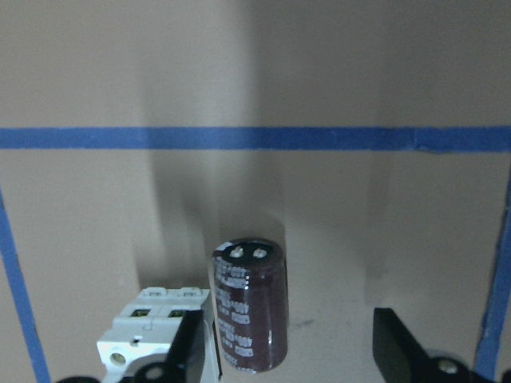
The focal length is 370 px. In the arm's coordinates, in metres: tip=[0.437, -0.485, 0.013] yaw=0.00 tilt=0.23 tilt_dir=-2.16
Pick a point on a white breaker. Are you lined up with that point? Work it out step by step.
White breaker: pixel (151, 336)
Where the gripper would land: (287, 308)
Error right in the picture ≈ -0.057 m
Error up in the picture ≈ -0.004 m
Picture right, in the arm's axes = (cos(yaw), sin(yaw)) = (cos(0.00), sin(0.00)) = (1.000, 0.000)
Picture up, in the arm's axes = (-sin(yaw), cos(yaw)) = (0.000, 1.000)
Move = error right · picture right + error up · picture up = -0.057 · (1.000, 0.000) + (-0.004) · (0.000, 1.000) = (-0.057, -0.004) m
Goal = tip + move = (0.437, -0.485) + (-0.057, -0.004) = (0.380, -0.489) m
Length of the move = √((-0.057)² + (-0.004)²) = 0.057 m
Lined up (within 0.02 m)? 0.057 ≥ 0.02, so no
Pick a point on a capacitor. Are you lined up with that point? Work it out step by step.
Capacitor: pixel (248, 307)
Where the gripper would land: (287, 308)
Error right in the picture ≈ -0.016 m
Error up in the picture ≈ 0.006 m
Picture right, in the arm's axes = (cos(yaw), sin(yaw)) = (cos(0.00), sin(0.00)) = (1.000, 0.000)
Picture up, in the arm's axes = (-sin(yaw), cos(yaw)) = (0.000, 1.000)
Move = error right · picture right + error up · picture up = -0.016 · (1.000, 0.000) + 0.006 · (0.000, 1.000) = (-0.016, 0.006) m
Goal = tip + move = (0.437, -0.485) + (-0.016, 0.006) = (0.421, -0.479) m
Length of the move = √((-0.016)² + 0.006²) = 0.017 m
Lined up (within 0.02 m)? 0.017 < 0.02, so yes
